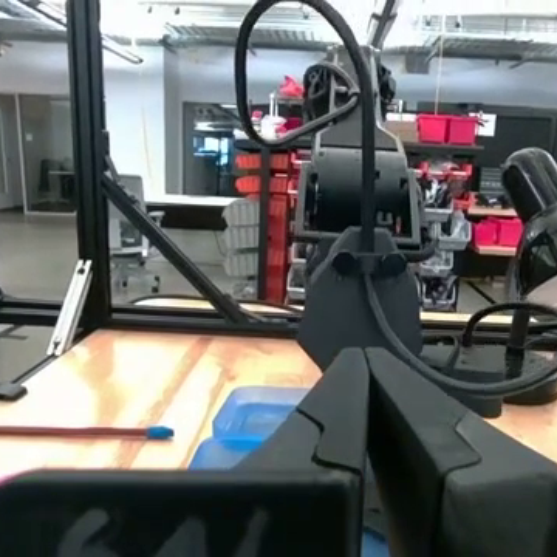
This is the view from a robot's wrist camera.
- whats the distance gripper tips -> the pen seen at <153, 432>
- 41.5 centimetres.
